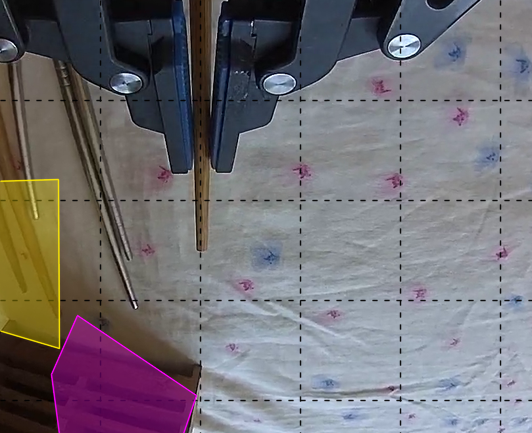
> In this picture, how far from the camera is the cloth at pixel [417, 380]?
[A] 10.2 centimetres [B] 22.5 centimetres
[B]
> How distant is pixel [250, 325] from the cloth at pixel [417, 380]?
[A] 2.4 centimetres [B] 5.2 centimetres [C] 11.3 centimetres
[C]
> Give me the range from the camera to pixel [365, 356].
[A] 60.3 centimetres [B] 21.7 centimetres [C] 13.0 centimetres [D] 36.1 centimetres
[B]
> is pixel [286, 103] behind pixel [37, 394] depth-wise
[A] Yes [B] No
[B]
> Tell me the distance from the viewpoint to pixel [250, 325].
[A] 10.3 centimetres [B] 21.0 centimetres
[B]
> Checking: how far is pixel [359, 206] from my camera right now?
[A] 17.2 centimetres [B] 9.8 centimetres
[A]
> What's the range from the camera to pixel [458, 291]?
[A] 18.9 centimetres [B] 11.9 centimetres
[A]
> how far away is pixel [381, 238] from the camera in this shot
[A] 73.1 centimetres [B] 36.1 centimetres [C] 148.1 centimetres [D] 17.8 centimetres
[D]
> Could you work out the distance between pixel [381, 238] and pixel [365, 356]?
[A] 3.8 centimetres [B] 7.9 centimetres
[B]
